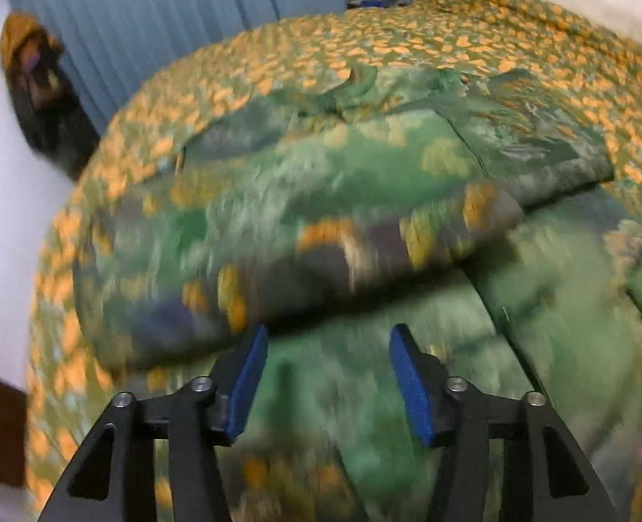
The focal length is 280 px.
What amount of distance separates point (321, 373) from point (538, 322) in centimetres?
12.4

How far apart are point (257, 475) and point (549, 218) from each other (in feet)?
0.81

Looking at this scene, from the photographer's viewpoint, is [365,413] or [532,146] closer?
[365,413]

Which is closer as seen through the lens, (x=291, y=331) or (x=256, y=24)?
(x=291, y=331)

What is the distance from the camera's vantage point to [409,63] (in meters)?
0.46

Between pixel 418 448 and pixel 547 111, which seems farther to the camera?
pixel 547 111

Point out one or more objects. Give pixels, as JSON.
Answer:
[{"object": "orange-leaf bedspread", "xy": [489, 34]}, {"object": "green padded jacket", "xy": [375, 212]}]

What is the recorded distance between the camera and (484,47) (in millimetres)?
524

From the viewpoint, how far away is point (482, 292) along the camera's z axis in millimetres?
141

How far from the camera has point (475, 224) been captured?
136 millimetres

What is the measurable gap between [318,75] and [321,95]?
0.590 ft

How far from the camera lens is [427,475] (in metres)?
0.09

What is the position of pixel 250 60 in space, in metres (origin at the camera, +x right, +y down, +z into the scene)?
(-0.215, -0.598, 0.671)

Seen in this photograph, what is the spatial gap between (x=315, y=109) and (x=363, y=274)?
9.89 inches

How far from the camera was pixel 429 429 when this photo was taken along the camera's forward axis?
6.0cm

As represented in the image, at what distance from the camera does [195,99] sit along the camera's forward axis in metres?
0.55

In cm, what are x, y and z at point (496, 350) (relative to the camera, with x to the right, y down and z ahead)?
(9.0, 4.6, 11.9)

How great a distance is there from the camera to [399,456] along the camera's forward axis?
0.338 feet
